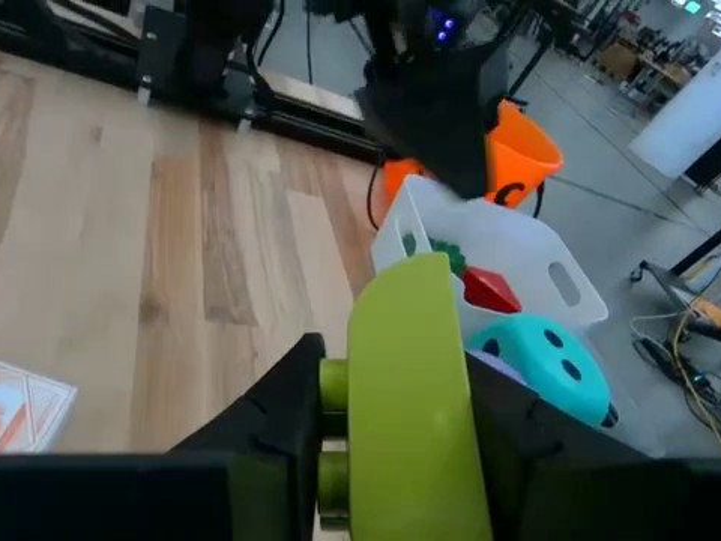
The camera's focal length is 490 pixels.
Can you see whether the spot at pixel [322, 160] or the yellow-green brick at [407, 394] is farther from the camera?
spot at pixel [322, 160]
Range to the spot at pixel [549, 347]? Report lengths in inches.
14.1
How much farther into the scene does the spot at pixel [624, 24] lie than the spot at pixel [693, 409]? Report lengths in inches.
114.8
delta depth the spot at pixel [636, 254] vs the spot at pixel [500, 451]? Report lengths in inches.
138.5
I'd like the distance from the camera to the spot at pixel [595, 368]. Report lengths in inches.
14.5
In three-dimensional space, how far apart are the spot at pixel [500, 451] and the yellow-green brick at [407, 394]? Report lengths in inches.
0.6
what's the real distance the spot at pixel [549, 347] to the spot at pixel [693, 409]
Report lengths in inches.
104.9
